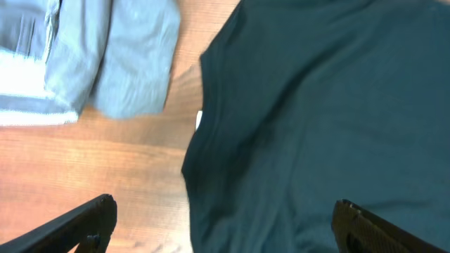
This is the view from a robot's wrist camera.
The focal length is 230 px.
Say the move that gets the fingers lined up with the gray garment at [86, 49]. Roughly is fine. 13cm left, 4cm up
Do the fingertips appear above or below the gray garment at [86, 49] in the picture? below
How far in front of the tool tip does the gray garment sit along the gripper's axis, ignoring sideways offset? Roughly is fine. 16cm
